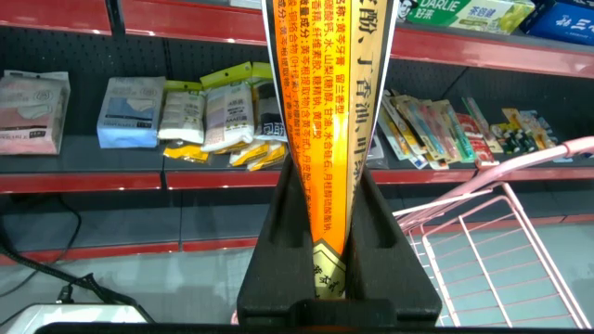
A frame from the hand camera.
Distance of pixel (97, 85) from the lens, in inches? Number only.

29.5

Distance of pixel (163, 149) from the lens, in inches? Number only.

27.9

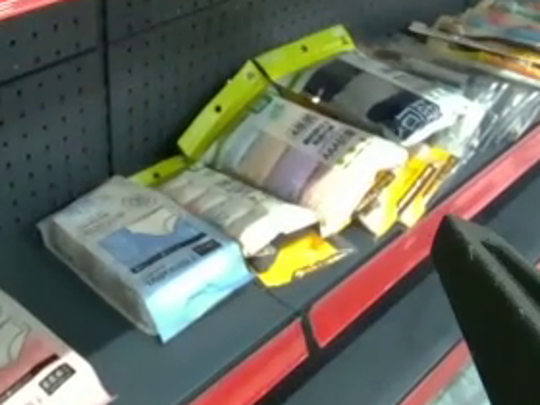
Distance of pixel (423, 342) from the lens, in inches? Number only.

45.1

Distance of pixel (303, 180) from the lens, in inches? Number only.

28.3

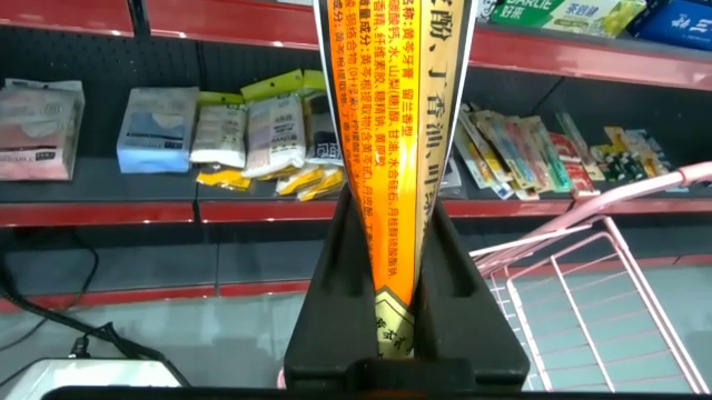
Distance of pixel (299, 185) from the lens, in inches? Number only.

28.0

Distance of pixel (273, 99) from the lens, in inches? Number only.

29.9

